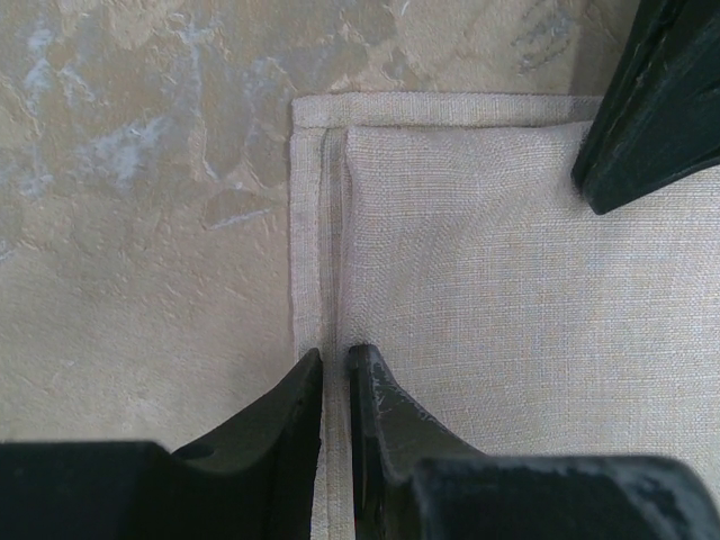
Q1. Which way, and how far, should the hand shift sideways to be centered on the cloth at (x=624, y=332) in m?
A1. right: 0.093

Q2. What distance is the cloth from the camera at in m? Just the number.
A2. 0.159

